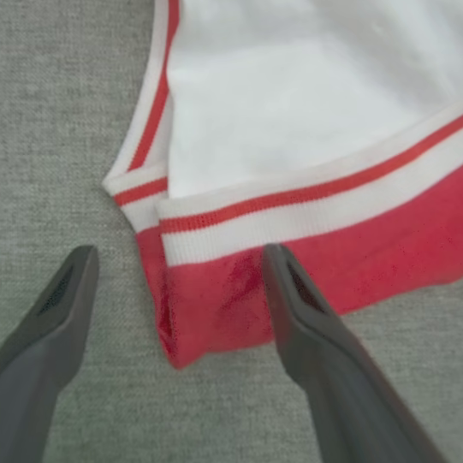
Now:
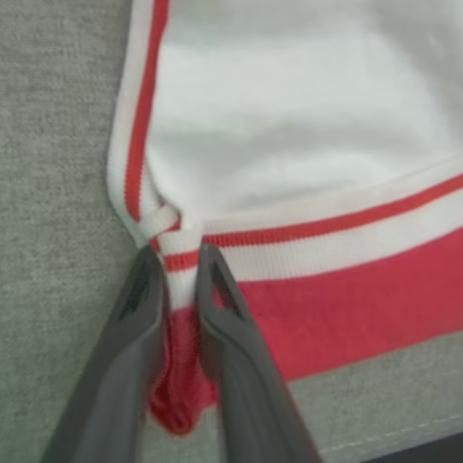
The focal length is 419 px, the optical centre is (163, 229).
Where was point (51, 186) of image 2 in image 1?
out of view
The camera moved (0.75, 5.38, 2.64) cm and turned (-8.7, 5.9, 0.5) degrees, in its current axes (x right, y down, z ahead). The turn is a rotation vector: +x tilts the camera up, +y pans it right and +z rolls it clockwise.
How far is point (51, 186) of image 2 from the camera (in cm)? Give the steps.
In image 1: out of view, so can't triangulate
Depth by eye ≈ 8.9 cm
